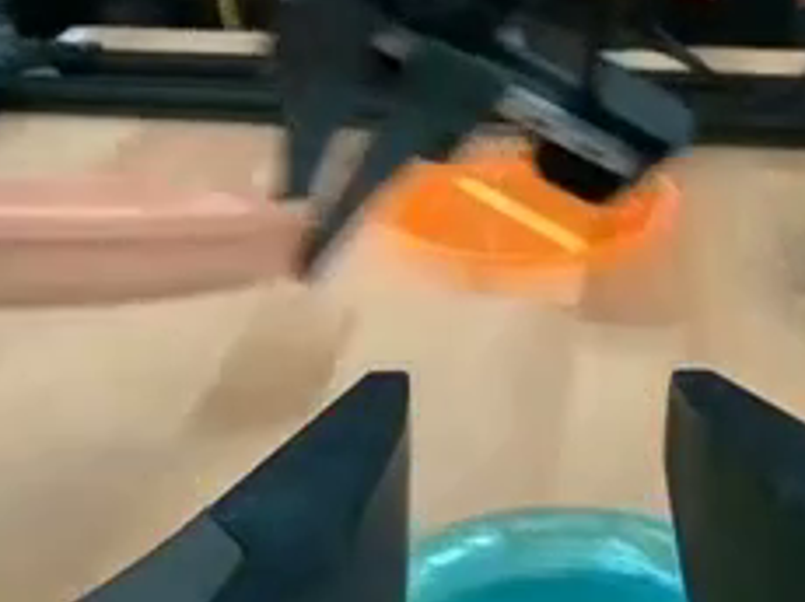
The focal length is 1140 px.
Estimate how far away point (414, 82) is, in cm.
33.1
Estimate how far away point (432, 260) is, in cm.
54.7
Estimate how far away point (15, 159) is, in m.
0.66
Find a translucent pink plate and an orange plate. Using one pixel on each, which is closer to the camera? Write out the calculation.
Translucent pink plate: pixel (229, 239), depth ≈ 30.3 cm
Orange plate: pixel (477, 211), depth ≈ 58.6 cm
Comparison: 30.3 < 58.6
Closer: translucent pink plate
